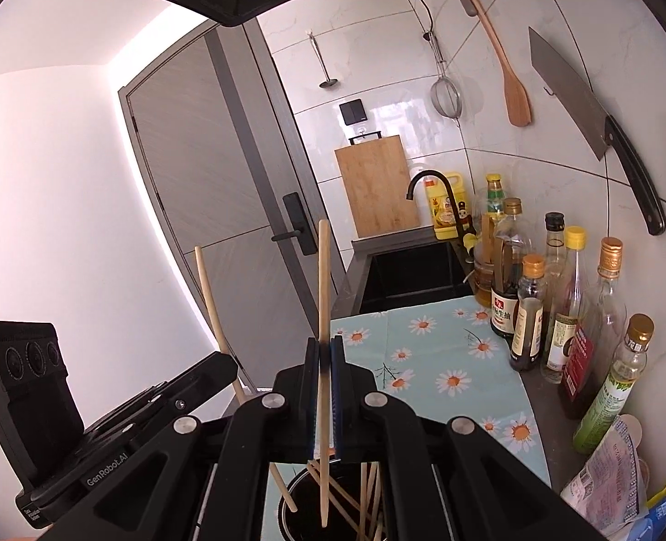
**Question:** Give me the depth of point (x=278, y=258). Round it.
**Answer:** 131 centimeters.

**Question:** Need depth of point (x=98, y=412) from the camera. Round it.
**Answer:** 82 centimeters.

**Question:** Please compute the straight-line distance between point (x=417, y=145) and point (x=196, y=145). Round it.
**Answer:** 98 centimeters.

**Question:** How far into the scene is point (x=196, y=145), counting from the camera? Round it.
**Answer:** 113 centimeters.

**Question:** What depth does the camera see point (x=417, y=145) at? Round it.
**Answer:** 94 centimeters.

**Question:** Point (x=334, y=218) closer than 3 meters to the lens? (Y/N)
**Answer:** Y.

